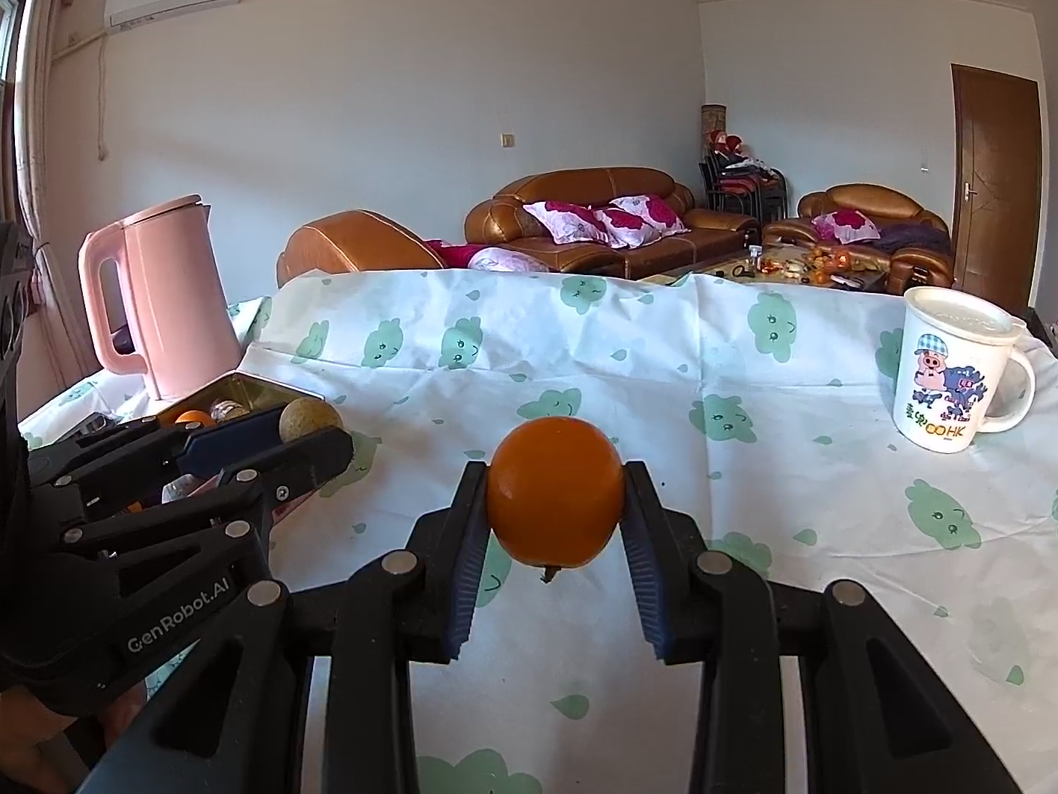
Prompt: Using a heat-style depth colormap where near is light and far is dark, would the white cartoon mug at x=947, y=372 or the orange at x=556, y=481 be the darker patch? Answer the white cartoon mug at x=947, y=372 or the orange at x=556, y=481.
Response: the white cartoon mug

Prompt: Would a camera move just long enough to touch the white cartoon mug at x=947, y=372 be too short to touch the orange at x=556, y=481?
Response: no

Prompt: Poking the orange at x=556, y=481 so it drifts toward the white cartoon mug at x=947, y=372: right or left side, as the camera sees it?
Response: left

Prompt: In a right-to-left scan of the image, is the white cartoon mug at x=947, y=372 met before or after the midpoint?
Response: before

